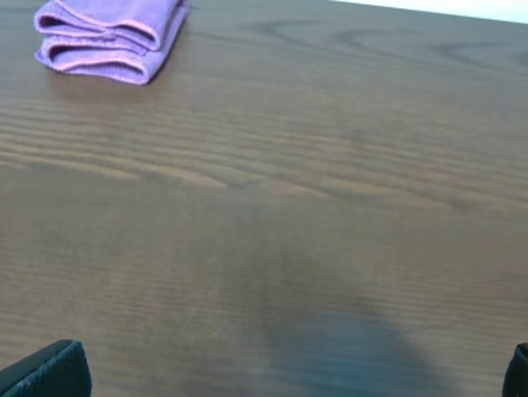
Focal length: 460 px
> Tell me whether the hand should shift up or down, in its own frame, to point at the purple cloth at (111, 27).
It's up.
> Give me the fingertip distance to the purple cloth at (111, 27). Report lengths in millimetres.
368 mm from the fingertips.
